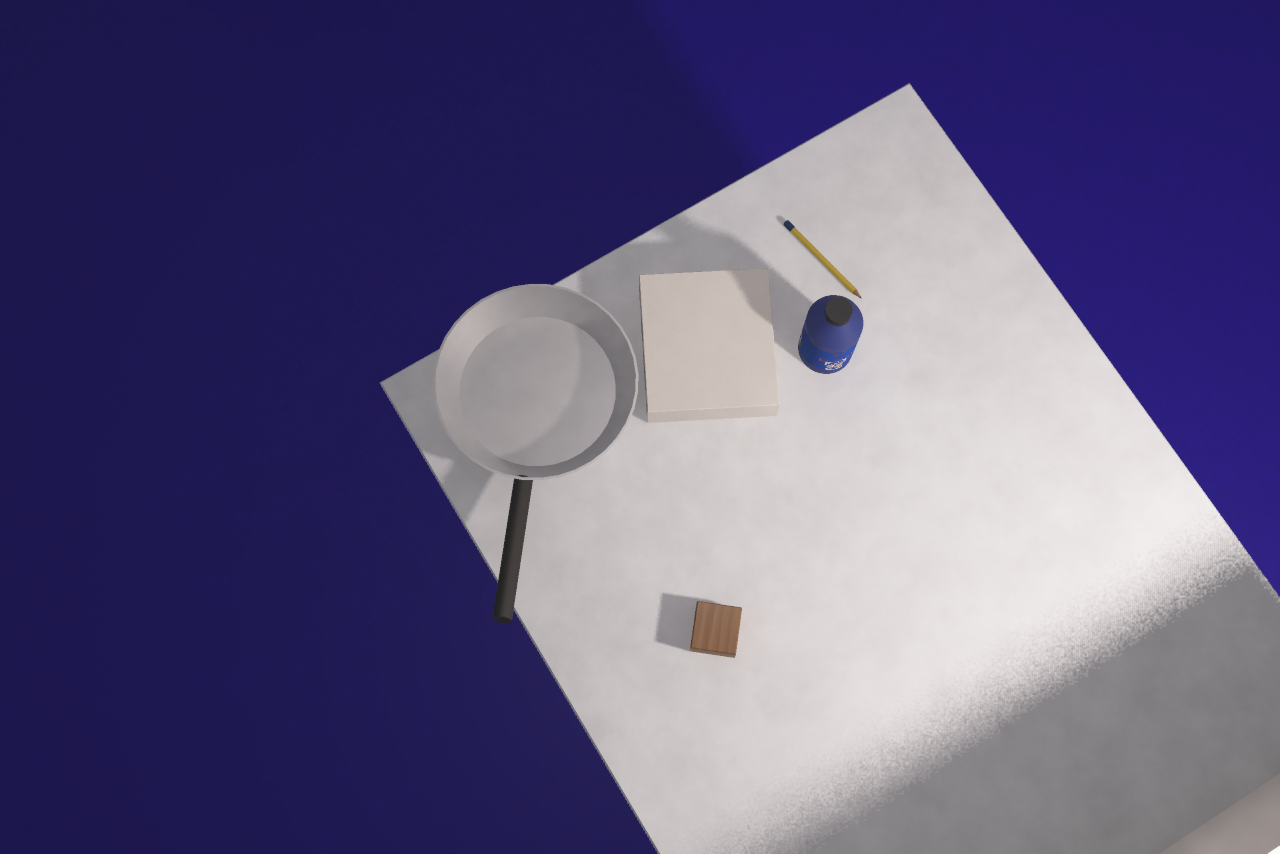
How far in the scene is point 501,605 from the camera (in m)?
1.772

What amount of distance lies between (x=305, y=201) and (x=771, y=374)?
1.201m

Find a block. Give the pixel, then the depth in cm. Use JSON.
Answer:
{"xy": [716, 629], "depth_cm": 181.1}

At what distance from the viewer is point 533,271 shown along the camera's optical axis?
273.5cm

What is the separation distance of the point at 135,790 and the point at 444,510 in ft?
2.119

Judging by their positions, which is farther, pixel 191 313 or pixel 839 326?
pixel 191 313

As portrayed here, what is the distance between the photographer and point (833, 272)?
1.949 metres

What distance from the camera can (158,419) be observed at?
2.662 meters

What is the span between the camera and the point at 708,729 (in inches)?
71.20

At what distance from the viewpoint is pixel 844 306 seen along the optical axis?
1801 millimetres

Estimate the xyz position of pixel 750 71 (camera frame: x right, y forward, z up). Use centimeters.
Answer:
(19.5, 283.7, 62.8)

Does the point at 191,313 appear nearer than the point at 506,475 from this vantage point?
No

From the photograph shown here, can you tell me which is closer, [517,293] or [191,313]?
[517,293]

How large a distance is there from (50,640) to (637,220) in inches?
46.61

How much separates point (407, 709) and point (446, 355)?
848 mm

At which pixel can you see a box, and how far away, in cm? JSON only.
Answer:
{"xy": [708, 345], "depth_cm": 188.1}

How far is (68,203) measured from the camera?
2.765 m

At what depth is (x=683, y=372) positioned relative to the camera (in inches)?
73.70

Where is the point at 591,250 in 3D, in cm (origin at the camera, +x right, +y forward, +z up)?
(-8.3, 274.5, 30.2)
